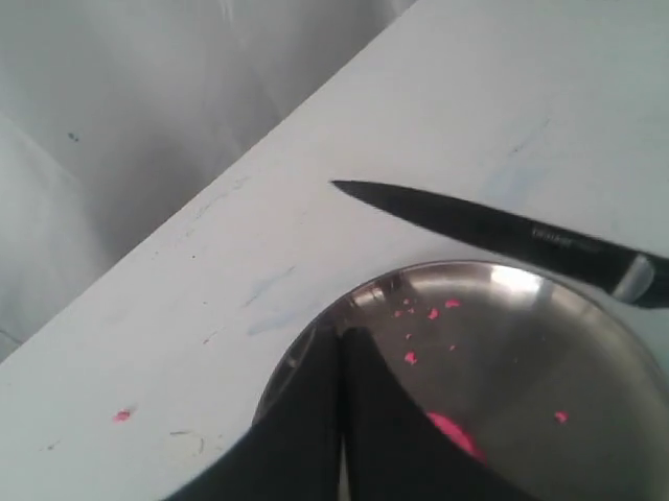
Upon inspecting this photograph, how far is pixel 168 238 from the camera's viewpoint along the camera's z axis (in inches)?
20.75

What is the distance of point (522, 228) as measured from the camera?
401 millimetres

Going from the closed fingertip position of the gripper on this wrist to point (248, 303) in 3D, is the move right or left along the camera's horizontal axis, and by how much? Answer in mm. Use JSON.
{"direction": "left", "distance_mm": 75}

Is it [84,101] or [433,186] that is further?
[84,101]

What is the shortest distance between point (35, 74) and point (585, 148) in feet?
1.613

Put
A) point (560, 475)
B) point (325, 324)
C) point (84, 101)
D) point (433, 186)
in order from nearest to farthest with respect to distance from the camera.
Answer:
point (560, 475), point (325, 324), point (433, 186), point (84, 101)

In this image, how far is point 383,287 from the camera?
394 millimetres

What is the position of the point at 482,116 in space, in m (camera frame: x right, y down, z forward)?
(0.143, -0.107, 0.496)

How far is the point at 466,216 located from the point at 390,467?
1.234 ft

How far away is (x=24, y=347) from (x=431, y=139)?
17.08 inches

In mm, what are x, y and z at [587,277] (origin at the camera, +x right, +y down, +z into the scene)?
(176, 34, 358)

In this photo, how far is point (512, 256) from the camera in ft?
1.271

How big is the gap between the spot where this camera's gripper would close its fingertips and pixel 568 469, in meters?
0.237

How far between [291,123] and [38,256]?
30.8 centimetres

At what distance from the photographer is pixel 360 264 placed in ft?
1.406

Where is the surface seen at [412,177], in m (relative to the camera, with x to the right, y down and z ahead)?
(0.073, -0.046, 0.473)

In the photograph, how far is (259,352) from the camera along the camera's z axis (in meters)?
0.405

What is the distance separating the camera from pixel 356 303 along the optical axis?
39.3cm

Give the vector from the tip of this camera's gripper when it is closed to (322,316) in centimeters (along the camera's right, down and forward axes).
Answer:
(-1.0, 3.6, 26.9)

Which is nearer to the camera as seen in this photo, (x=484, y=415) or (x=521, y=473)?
(x=521, y=473)

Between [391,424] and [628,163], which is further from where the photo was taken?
[628,163]

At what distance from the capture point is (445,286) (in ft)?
1.249

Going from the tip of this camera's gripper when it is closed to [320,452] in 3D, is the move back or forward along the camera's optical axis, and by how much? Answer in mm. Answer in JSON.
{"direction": "back", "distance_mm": 50}

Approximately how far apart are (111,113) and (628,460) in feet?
1.723

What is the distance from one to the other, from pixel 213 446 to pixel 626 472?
0.849 feet

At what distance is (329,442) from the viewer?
0.073 m

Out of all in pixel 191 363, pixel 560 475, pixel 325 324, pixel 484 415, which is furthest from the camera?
pixel 191 363
